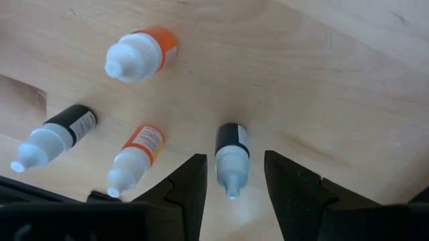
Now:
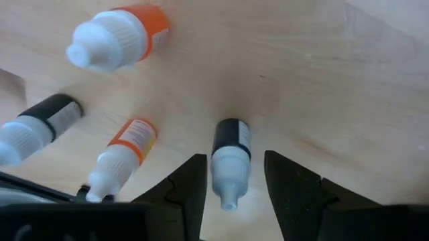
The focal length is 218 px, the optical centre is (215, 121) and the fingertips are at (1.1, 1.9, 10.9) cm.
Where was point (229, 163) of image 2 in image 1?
[231, 159]
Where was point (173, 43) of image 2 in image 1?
[180, 58]
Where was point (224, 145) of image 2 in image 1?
[226, 145]
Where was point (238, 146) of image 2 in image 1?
[238, 146]
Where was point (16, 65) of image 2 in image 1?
[39, 80]
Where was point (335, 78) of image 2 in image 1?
[319, 85]
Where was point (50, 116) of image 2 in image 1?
[71, 123]
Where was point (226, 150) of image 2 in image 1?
[228, 149]
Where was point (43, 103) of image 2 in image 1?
[64, 112]
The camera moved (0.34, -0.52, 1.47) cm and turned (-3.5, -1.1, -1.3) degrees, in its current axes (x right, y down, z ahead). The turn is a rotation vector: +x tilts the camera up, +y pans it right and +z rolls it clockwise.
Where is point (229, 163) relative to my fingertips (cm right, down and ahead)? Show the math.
Match in image 1: (231, 159)
Lens distortion: small
Without the rotation = (231, 159) rotated by (3.5, 1.1, 1.3) degrees = (234, 146)
Shift in y = 146 − 163 = -17 px
Pixels from centre = 146 − 121 = 25 px
Depth = (focal length × move down − pixels from centre × move ahead) / shift = (218 × (-0.52) − 25 × 1.47) / (-17) = (-113.36 − 36.75) / (-17) = -150.11 / (-17) = 8.8 cm
Right of the camera = (x − centre x) × depth / focal length = (229 − 215) × 8.8 / 218 = 0.6 cm
Down from the camera = (y − centre y) × depth / focal length = (163 − 121) × 8.8 / 218 = 1.7 cm
From the fingertips = (right, down, depth) − fingertips = (0.6, 1.7, 8.8) − (1.1, 1.9, 10.9) = (-0.5, -0.2, -2.1) cm
Would the fingertips close on that exact spot? yes
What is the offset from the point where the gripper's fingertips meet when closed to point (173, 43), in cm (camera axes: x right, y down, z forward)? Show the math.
Match in image 1: (180, 58)
Lens distortion: small
Without the rotation = (180, 58) rotated by (3.5, 1.1, 1.3) degrees = (185, 43)
Shift in x = 185 − 173 = 12 px
Pixels from centre = 185 − 215 = -30 px
Depth = (focal length × move right − pixels from centre × move ahead) / shift = (218 × 0.34 − (-30) × 1.47) / 12 = (74.12 − (-44.1)) / 12 = 118.22 / 12 = 9.9 cm
Right of the camera = (x − centre x) × depth / focal length = (173 − 215) × 9.9 / 218 = -1.9 cm
Down from the camera = (y − centre y) × depth / focal length = (43 − 121) × 9.9 / 218 = -3.5 cm
From the fingertips = (right, down, depth) − fingertips = (-1.9, -3.5, 9.9) − (1.1, 1.9, 10.9) = (-3.0, -5.4, -1.0) cm
Would the fingertips close on that exact spot? no
